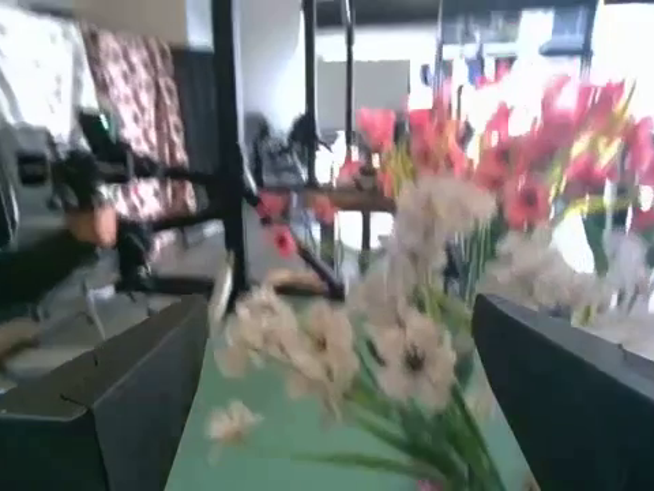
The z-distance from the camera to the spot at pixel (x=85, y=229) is 0.617m.
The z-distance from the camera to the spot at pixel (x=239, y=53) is 0.760m.
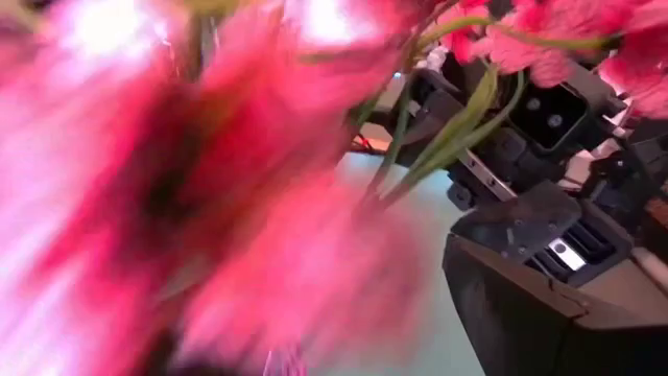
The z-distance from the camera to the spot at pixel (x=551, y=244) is 0.209m.
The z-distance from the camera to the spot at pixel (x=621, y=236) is 0.188m.
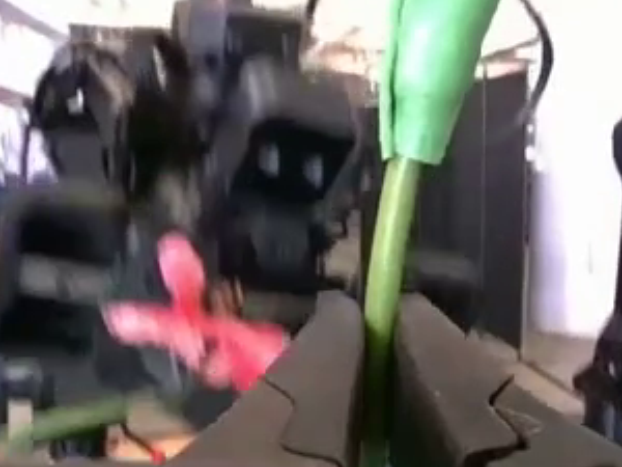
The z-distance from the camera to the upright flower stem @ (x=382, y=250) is 0.096m.
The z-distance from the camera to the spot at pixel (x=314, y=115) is 0.243m.
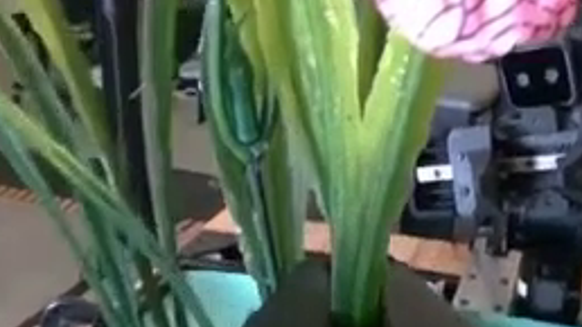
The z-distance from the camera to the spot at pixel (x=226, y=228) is 0.856m.
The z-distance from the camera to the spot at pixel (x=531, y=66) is 0.478m.
